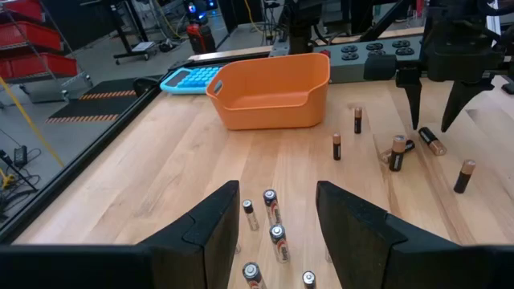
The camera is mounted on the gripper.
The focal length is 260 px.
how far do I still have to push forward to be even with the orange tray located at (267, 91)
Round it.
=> roughly 18 inches
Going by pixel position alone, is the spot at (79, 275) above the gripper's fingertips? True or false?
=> false
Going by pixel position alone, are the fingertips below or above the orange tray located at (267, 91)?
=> below
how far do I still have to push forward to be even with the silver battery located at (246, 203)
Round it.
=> roughly 6 inches
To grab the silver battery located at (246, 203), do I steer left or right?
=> left
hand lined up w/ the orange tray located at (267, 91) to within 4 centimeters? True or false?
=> true
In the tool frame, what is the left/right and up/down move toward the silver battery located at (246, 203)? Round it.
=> left by 1 inch, then down by 4 inches
